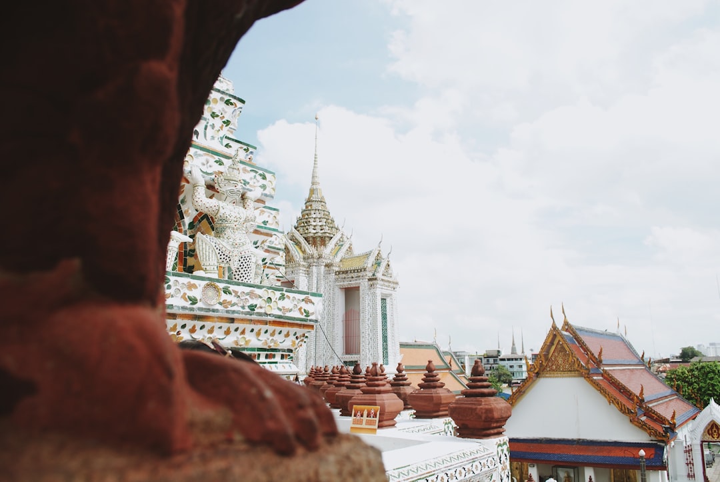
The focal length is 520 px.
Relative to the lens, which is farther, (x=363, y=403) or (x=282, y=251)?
(x=282, y=251)

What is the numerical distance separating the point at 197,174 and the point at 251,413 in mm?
5740

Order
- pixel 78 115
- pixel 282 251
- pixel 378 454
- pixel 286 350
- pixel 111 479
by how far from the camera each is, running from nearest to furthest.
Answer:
pixel 111 479, pixel 78 115, pixel 378 454, pixel 286 350, pixel 282 251

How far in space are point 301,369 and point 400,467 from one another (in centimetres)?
1478

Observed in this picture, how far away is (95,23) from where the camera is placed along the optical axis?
0.75m

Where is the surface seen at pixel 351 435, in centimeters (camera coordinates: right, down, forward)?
(-2, 41, 110)

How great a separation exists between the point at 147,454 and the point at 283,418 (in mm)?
236

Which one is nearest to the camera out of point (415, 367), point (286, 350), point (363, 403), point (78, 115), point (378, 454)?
point (78, 115)

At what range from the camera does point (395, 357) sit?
18.1 meters

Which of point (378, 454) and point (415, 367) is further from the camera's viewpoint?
point (415, 367)

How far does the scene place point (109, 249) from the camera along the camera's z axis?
2.55ft

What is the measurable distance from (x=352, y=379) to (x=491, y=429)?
2804 millimetres

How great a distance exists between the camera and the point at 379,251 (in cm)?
1859

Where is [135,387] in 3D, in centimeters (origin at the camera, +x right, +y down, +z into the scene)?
(-31, 20, 71)

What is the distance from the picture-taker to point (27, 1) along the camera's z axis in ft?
2.53

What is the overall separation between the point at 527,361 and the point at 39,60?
9.70 meters

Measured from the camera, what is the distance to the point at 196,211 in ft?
21.4

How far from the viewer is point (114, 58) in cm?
77

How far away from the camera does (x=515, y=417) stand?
9195mm

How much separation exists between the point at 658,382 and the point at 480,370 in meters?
8.18

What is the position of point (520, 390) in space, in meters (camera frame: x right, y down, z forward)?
(2.82, 2.63, 9.16)

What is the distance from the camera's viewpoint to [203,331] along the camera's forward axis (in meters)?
5.39

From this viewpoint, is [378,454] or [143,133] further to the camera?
[378,454]
